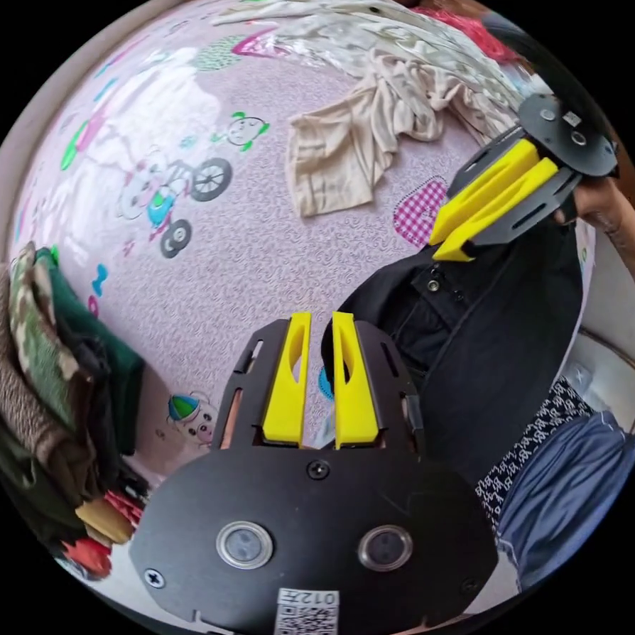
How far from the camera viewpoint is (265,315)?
20.1cm

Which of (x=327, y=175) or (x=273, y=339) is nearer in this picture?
(x=273, y=339)

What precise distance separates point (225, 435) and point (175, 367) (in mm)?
208

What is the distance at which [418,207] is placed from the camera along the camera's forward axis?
185mm

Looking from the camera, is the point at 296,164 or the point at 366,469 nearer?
the point at 366,469

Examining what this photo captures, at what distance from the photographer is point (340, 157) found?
16.5cm

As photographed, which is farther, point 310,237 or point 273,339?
point 310,237

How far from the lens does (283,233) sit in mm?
184

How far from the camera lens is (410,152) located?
0.169 metres

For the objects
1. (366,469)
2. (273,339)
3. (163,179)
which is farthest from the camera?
(163,179)

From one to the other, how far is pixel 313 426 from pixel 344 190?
0.895 feet

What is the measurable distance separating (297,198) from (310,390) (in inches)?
8.04

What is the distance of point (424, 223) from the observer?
189 millimetres

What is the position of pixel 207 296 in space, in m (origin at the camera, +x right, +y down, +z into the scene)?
(-0.117, -0.023, 0.194)

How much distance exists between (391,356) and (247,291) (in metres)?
0.155

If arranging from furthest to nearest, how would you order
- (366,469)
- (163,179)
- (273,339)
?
(163,179), (273,339), (366,469)

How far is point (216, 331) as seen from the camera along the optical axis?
0.202 meters

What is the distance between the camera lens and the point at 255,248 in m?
0.185

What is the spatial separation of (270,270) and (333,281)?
0.063 metres

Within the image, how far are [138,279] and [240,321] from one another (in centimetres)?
15.0

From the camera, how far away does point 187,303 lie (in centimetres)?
19.4

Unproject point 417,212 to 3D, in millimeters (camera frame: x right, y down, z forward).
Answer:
(110, -115, 186)

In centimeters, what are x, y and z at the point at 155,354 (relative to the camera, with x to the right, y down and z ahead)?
(-21.0, 4.8, 20.4)
